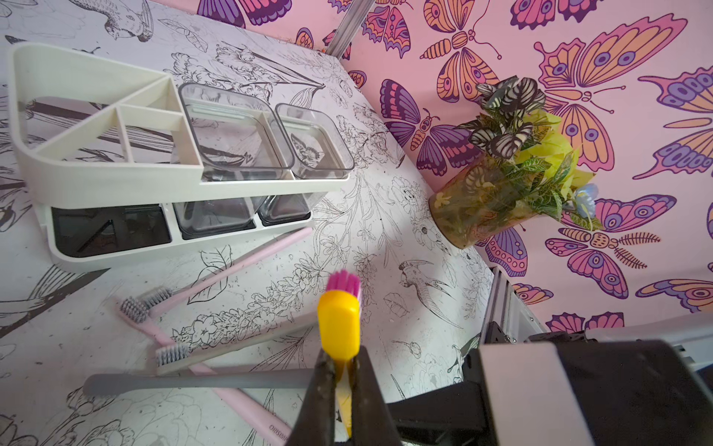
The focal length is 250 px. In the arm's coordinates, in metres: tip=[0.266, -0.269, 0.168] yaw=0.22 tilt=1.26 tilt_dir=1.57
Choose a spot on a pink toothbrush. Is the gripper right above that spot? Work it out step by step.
Pink toothbrush: pixel (162, 301)
Going straight down, the gripper lands at: (229, 406)
Offset right in the image ≈ -0.070 m
Offset up in the image ≈ 0.060 m
Image right, in the arm's axes = (cos(yaw), sin(yaw)) = (cos(0.22), sin(0.22)) = (0.976, 0.218)
Image up, in the arm's axes = (-sin(yaw), cos(yaw)) = (-0.218, 0.976)
Move = offset right × image right + offset up × image up = -0.070 × (0.976, 0.218) + 0.060 × (-0.218, 0.976) = (-0.081, 0.043) m
New position = tip + move = (0.266, -0.269) + (-0.081, 0.043) = (0.185, -0.226) m
Distance to move = √((-0.081)² + 0.043²) = 0.092 m
Lined up (within 0.02 m)? 0.092 ≥ 0.02, so no
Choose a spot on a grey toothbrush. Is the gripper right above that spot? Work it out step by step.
Grey toothbrush: pixel (102, 384)
Going straight down, the gripper lands at: (229, 406)
Offset right in the image ≈ -0.081 m
Offset up in the image ≈ 0.006 m
Image right, in the arm's axes = (cos(yaw), sin(yaw)) = (cos(0.22), sin(0.22)) = (0.976, 0.218)
Image up, in the arm's axes = (-sin(yaw), cos(yaw)) = (-0.218, 0.976)
Move = offset right × image right + offset up × image up = -0.081 × (0.976, 0.218) + 0.006 × (-0.218, 0.976) = (-0.080, -0.012) m
New position = tip + move = (0.266, -0.269) + (-0.080, -0.012) = (0.186, -0.281) m
Distance to move = √((-0.080)² + (-0.012)²) = 0.081 m
Lined up (within 0.02 m)? 0.081 ≥ 0.02, so no
